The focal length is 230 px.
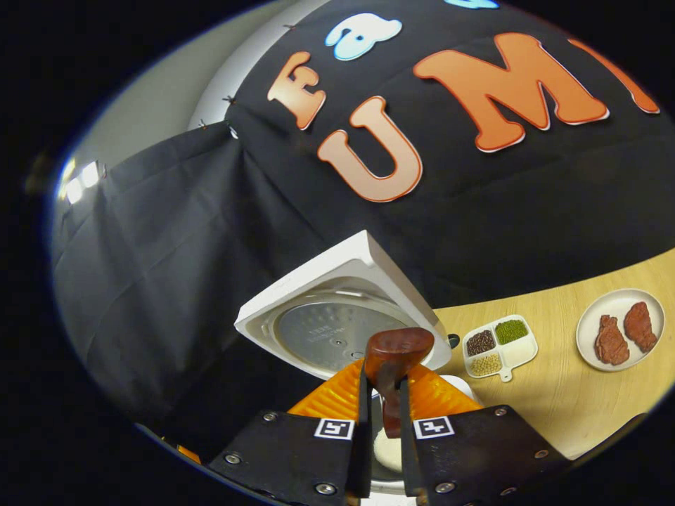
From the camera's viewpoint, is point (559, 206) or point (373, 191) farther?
point (373, 191)

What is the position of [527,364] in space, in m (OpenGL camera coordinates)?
(0.352, -0.251, -0.263)

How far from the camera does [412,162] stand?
0.46 m

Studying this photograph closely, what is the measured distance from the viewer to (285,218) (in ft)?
2.62

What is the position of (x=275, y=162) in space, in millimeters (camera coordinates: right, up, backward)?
(-221, 338, -680)

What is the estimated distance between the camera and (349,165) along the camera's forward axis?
1.822 ft

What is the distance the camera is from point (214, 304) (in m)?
0.81

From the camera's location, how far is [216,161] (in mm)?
718

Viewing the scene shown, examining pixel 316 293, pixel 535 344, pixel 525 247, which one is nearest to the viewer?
pixel 316 293

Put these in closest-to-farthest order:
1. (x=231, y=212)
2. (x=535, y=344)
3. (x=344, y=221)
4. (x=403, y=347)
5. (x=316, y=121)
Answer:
(x=403, y=347), (x=535, y=344), (x=316, y=121), (x=344, y=221), (x=231, y=212)

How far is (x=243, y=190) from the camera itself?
787mm

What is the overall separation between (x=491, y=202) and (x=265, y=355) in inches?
40.38

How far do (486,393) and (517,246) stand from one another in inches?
16.09

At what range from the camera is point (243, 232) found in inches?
32.93

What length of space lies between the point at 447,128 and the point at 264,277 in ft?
2.85

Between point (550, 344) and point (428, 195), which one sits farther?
point (428, 195)

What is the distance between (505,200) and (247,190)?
2.726 ft

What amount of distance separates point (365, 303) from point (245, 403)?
2.824 ft

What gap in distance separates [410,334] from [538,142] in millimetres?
495

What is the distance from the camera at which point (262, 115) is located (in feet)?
1.93

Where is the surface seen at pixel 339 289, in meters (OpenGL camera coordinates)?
(0.002, -0.040, -0.213)

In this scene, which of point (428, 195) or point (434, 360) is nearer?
point (434, 360)

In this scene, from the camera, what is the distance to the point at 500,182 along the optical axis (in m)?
0.37
